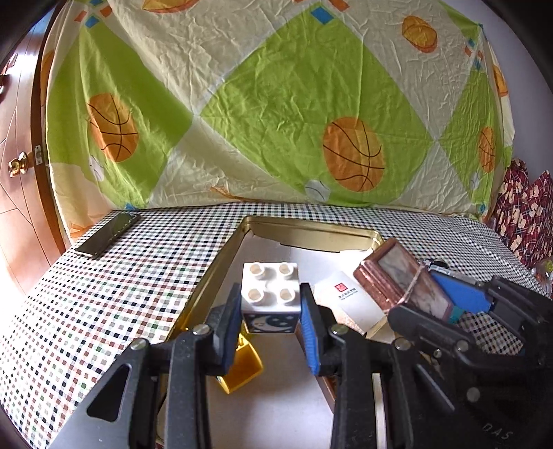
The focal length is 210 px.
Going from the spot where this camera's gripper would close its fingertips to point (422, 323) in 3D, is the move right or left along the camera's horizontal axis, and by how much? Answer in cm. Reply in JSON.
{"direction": "right", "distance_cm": 7.7}

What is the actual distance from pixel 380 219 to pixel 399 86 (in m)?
0.311

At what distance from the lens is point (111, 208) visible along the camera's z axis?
1.342 ft

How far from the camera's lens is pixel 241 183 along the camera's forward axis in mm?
429

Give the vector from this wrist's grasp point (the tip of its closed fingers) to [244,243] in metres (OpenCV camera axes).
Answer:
(-0.036, -0.024, 0.165)

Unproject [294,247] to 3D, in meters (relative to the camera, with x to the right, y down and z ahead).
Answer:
(0.035, 0.016, 0.307)

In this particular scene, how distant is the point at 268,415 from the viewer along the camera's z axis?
0.113 meters

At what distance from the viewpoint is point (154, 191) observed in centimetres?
38.9

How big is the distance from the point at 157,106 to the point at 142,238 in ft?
0.840

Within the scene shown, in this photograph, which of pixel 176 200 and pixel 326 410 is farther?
pixel 176 200

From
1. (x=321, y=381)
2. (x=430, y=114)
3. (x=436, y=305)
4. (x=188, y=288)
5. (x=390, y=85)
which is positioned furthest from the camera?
(x=430, y=114)

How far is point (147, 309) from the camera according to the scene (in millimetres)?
199

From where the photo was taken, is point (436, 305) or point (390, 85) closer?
point (436, 305)

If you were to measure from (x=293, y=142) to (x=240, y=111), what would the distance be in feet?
0.381

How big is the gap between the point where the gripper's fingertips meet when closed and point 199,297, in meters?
0.081

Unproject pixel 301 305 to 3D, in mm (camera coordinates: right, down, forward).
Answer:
(16, 35, 102)

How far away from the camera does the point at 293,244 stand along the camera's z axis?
12.09 inches

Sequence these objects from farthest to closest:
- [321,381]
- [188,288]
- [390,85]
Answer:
[390,85] → [188,288] → [321,381]

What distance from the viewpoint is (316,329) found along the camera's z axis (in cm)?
7.8

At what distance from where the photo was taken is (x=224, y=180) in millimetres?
417

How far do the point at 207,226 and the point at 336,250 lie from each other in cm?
22.4

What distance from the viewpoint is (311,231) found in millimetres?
294

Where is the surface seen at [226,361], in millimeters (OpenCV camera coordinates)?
(-16, 47, 68)

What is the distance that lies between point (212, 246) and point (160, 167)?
0.701 feet

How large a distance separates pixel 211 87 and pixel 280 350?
0.406 metres

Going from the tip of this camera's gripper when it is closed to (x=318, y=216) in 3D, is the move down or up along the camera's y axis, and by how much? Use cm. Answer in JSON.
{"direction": "up", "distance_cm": 7.5}

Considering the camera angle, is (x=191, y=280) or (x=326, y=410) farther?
(x=191, y=280)
